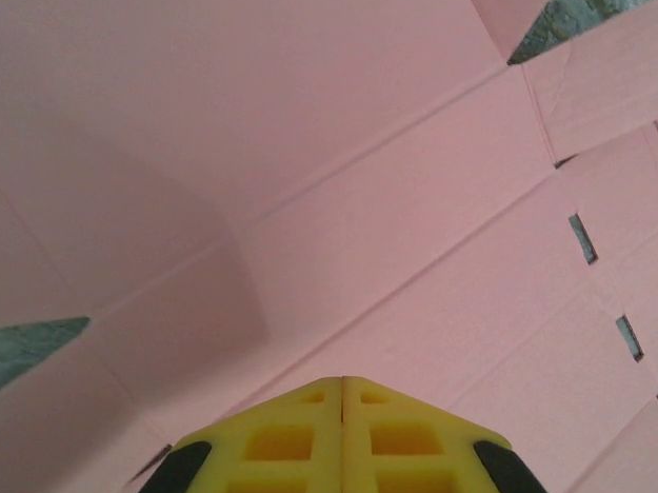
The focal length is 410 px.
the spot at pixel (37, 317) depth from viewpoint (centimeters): 10
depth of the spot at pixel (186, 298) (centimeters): 11
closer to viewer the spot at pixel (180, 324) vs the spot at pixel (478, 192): spot at pixel (180, 324)
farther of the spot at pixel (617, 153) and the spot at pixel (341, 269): spot at pixel (617, 153)
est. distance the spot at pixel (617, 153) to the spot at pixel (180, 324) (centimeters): 16
